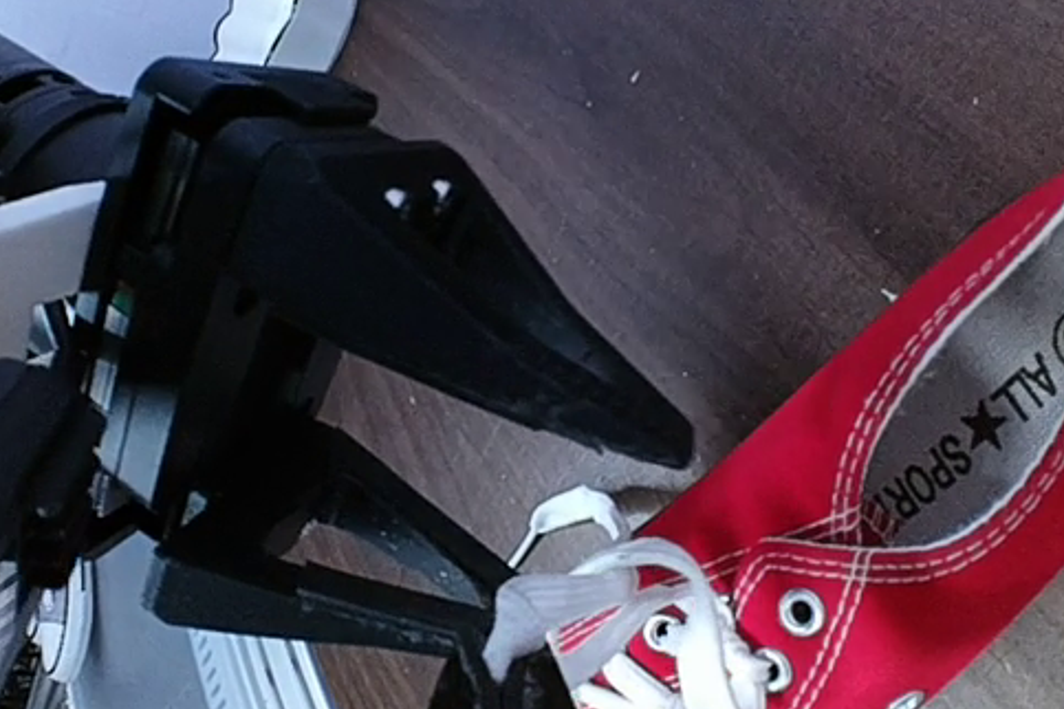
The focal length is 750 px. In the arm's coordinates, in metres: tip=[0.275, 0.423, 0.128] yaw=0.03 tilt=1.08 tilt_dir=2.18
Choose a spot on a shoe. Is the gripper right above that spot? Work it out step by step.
Shoe: pixel (747, 644)
Spot straight below the gripper: (503, 666)
Gap right in the picture: about 0.004 m
Gap up in the picture: about -0.003 m
Picture right, in the arm's axes = (cos(yaw), sin(yaw)) = (cos(0.03), sin(0.03)) = (1.000, 0.030)
Picture up, in the arm's axes = (-sin(yaw), cos(yaw)) = (-0.030, 1.000)
Move = gap right * picture right + gap up * picture up = 0.004 * (1.000, 0.030) + (-0.003) * (-0.030, 1.000) = (0.004, -0.003) m
New position = tip + move = (0.275, 0.423) + (0.004, -0.003) = (0.279, 0.420) m
Distance to move = sqrt(0.004^2 + (-0.003)^2) = 0.005 m
Lined up (within 0.02 m)? 0.005 < 0.02, so yes
